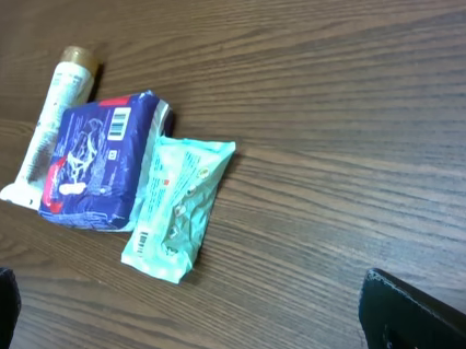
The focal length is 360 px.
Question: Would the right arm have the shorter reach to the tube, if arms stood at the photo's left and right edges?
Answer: no

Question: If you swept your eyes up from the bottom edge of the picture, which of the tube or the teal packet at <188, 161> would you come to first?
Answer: the teal packet

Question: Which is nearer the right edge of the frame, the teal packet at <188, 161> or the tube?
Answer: the teal packet

